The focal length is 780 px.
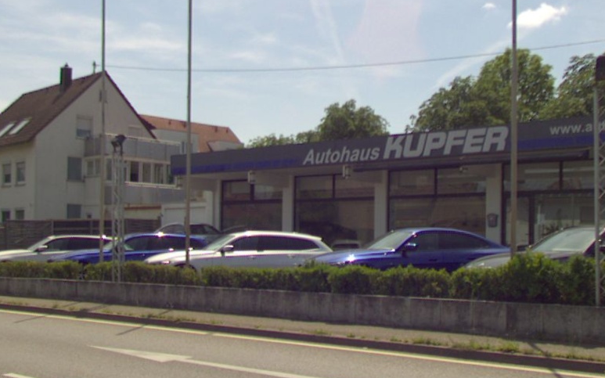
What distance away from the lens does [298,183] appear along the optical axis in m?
28.9

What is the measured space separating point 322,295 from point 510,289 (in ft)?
10.3

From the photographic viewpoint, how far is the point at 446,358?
9347 millimetres

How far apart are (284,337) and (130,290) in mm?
5537

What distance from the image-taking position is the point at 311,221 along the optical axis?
119ft

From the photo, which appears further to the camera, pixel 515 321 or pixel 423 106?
pixel 423 106

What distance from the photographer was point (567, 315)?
9833 millimetres

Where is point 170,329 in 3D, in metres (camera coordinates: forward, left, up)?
(12.64, 2.18, -2.24)

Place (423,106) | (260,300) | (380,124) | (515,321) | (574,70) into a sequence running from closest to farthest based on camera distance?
(515,321)
(260,300)
(574,70)
(423,106)
(380,124)

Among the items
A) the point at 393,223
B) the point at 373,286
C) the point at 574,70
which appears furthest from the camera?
the point at 574,70

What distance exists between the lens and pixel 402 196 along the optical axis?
26.4m

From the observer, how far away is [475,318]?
10.7 m

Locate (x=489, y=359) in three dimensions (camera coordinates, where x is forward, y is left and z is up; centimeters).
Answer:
(896, -214, -190)

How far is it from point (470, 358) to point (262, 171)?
701 inches

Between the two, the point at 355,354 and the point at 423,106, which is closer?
the point at 355,354

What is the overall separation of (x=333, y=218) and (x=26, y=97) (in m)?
29.7

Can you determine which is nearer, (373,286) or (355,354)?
(355,354)

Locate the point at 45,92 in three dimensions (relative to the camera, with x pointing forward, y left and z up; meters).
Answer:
(53.64, 17.79, 6.44)

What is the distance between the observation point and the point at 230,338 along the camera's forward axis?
37.6 feet

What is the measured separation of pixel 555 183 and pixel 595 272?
15002 mm

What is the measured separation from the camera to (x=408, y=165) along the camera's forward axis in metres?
22.7

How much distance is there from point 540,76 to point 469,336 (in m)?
59.7

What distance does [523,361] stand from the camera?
8644 mm
